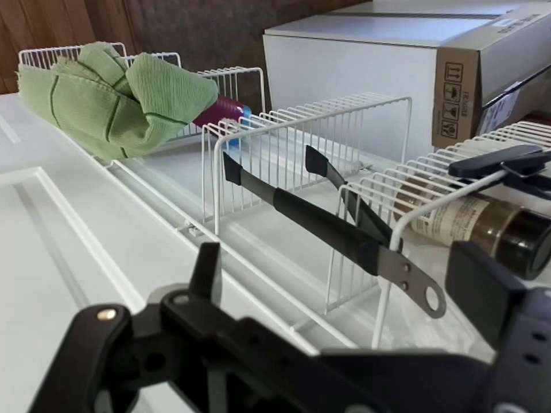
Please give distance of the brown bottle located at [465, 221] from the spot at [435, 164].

5.5 cm

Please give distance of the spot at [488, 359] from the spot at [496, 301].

17.5 cm

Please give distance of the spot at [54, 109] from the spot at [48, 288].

29.0 cm

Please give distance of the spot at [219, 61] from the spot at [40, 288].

133.3 cm

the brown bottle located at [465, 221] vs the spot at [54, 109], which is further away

The spot at [54, 109]

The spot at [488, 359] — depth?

27.7 cm

